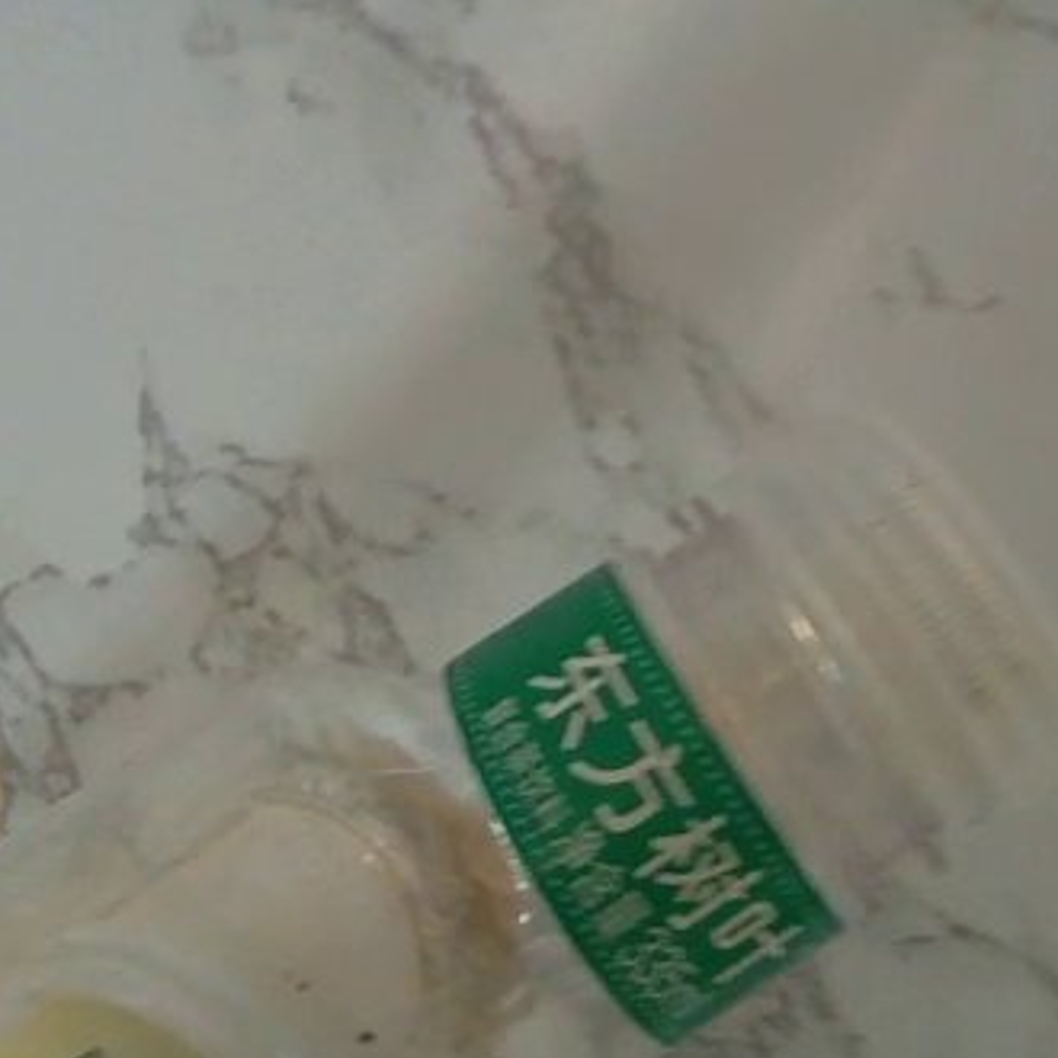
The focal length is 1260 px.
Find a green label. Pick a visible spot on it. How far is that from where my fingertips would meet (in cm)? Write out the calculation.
Where the fingertips would meet: pixel (617, 745), depth ≈ 9.5 cm
Green label: pixel (658, 841), depth ≈ 10.4 cm
Ahead = object depth − fingertip depth = 10.4 − 9.5 = 0.9 cm
Right of the fingertips ≈ 0.4 cm
Down from the fingertips ≈ 1.1 cm
Total distance = √(ahead² + right² + down²) = √(0.9² + 0.4² + 1.1²) = 1.5 cm
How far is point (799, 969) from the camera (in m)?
0.144
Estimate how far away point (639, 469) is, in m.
0.151
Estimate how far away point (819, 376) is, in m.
0.151
